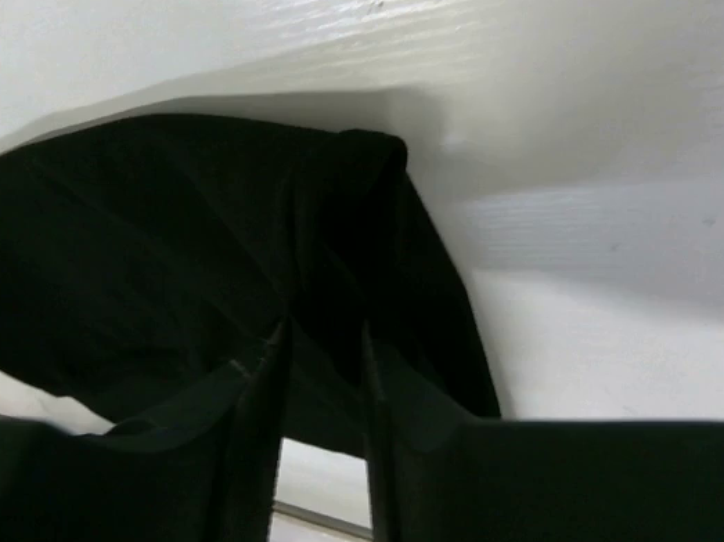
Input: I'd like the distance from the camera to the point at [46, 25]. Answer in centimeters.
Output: 16.3 centimeters
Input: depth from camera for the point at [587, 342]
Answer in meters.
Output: 0.171 meters
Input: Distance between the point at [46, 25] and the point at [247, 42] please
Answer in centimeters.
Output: 7.4 centimeters
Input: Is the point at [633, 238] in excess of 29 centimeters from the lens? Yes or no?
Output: No
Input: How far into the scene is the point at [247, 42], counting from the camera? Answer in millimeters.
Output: 140 millimeters
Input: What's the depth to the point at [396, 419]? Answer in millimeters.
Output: 81 millimeters
